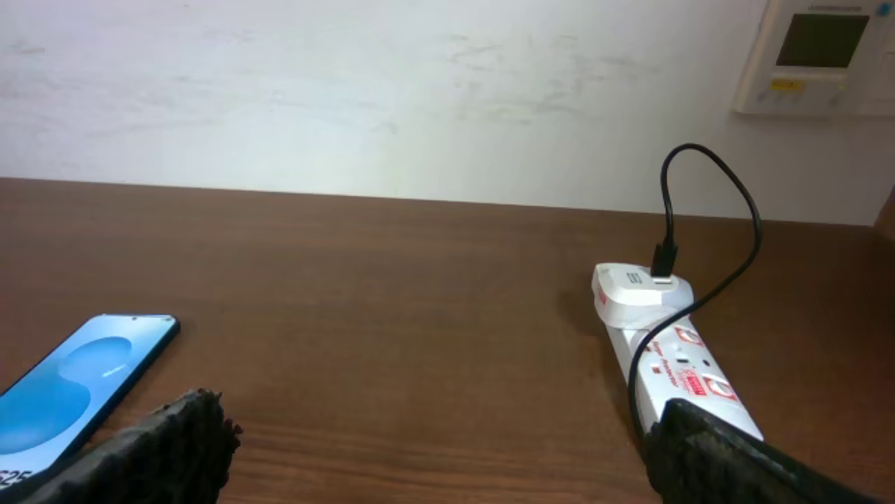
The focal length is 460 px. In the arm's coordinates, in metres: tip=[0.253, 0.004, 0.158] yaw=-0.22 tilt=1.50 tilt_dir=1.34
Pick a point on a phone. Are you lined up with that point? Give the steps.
Phone: pixel (58, 405)
Going straight down, the gripper lands: below the picture
Gap right in the picture ≈ -0.247 m
Gap up in the picture ≈ 0.141 m
Picture right, in the arm's axes = (cos(yaw), sin(yaw)) = (cos(-0.22), sin(-0.22)) = (0.976, -0.218)
Picture up, in the arm's axes = (-sin(yaw), cos(yaw)) = (0.218, 0.976)
Move = gap right * picture right + gap up * picture up = -0.247 * (0.976, -0.218) + 0.141 * (0.218, 0.976) = (-0.210, 0.191) m
Target = tip + move = (0.253, 0.004) + (-0.210, 0.191) = (0.043, 0.195) m
Length of the move = sqrt((-0.210)^2 + 0.191^2) = 0.284 m
Lined up (within 0.02 m)? 0.284 >= 0.02, so no
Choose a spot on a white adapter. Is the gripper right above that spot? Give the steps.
White adapter: pixel (638, 300)
Going straight down, the gripper lands: below the picture
Gap right in the picture ≈ 0.150 m
Gap up in the picture ≈ 0.218 m
Picture right, in the arm's axes = (cos(yaw), sin(yaw)) = (cos(-0.22), sin(-0.22)) = (0.976, -0.218)
Picture up, in the arm's axes = (-sin(yaw), cos(yaw)) = (0.218, 0.976)
Move = gap right * picture right + gap up * picture up = 0.150 * (0.976, -0.218) + 0.218 * (0.218, 0.976) = (0.194, 0.180) m
Target = tip + move = (0.253, 0.004) + (0.194, 0.180) = (0.447, 0.184) m
Length of the move = sqrt(0.194^2 + 0.180^2) = 0.265 m
Lined up (within 0.02 m)? 0.265 >= 0.02, so no
